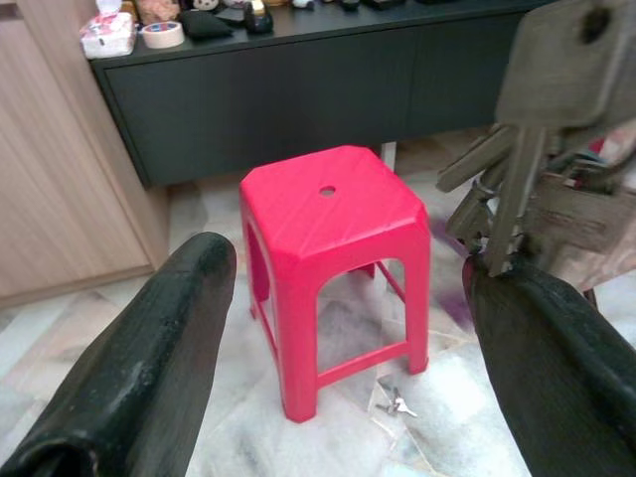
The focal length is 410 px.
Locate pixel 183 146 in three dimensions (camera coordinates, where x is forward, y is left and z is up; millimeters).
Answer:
(1055, 363, 237)

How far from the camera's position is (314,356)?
0.731m

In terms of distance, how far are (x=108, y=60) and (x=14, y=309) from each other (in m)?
0.725

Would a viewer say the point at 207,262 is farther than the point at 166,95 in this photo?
No

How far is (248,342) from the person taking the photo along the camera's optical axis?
3.238ft

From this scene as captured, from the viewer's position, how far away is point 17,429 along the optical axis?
85.4 cm

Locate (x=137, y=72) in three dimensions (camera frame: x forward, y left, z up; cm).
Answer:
(91.1, 41.9, 37.5)

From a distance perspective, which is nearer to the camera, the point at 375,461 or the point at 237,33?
the point at 375,461

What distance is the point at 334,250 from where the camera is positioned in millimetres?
599

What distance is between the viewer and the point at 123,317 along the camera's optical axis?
2.66 inches

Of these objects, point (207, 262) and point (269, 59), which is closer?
point (207, 262)

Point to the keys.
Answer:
(527, 149)

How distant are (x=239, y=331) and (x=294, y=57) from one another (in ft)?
2.255

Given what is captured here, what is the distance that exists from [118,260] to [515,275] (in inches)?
43.75

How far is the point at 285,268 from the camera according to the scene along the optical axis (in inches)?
23.62

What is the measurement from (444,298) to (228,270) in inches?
40.79

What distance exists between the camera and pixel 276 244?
60.7cm

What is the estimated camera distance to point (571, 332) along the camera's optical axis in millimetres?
66
